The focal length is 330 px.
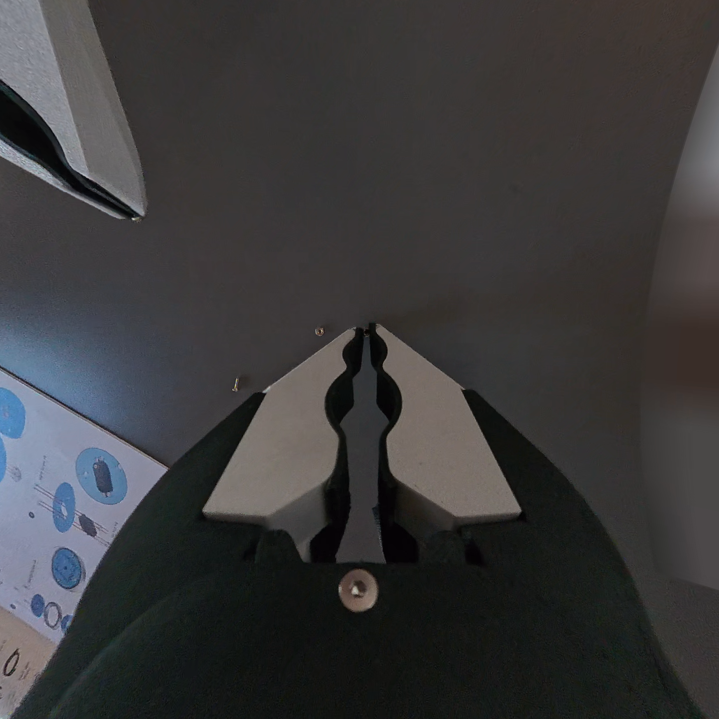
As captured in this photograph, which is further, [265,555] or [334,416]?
[334,416]

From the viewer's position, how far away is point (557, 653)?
43 millimetres

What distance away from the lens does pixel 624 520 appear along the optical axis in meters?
0.14

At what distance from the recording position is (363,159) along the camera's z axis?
14.1 centimetres

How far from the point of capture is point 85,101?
0.09 m

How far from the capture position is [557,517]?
0.06 metres

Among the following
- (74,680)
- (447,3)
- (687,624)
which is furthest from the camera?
(687,624)

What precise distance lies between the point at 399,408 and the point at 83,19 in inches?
4.72

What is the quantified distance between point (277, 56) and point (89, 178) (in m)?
0.09

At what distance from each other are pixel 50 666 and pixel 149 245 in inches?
6.95

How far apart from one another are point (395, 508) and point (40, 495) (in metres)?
0.29

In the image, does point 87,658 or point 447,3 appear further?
point 447,3

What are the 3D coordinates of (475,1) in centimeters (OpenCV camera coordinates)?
(4.3, -13.0, 11.9)

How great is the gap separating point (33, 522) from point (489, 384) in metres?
0.33

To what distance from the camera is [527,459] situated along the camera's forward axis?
0.242 feet

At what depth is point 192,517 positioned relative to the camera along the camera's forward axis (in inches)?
2.58

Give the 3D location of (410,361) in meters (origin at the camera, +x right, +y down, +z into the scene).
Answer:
(0.017, 0.001, 0.108)

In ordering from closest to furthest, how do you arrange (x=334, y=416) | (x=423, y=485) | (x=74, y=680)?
(x=74, y=680), (x=423, y=485), (x=334, y=416)

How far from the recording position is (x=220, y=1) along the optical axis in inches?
5.58

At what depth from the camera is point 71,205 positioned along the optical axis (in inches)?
7.20

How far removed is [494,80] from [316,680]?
0.574 ft

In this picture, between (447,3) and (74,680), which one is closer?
(74,680)

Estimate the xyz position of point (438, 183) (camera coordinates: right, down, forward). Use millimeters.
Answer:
(33, -72, 136)
